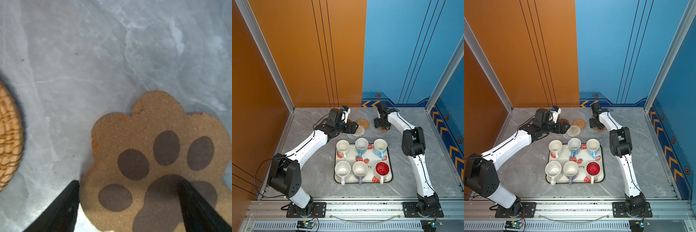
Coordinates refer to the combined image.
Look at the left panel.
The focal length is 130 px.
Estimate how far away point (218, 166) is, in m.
0.096
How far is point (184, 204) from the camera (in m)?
0.087
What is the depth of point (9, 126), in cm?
9.1
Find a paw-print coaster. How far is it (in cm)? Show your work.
Position in the image: (151, 140)
Opposite edges: (93, 161), (230, 161)
Size in pixels = 230 - 93 = 137 px
Physical size ≈ 10.1 cm
Distance from the camera = focal length * physical size / size in pixels = 130 * 10.1 / 137 = 9.6 cm
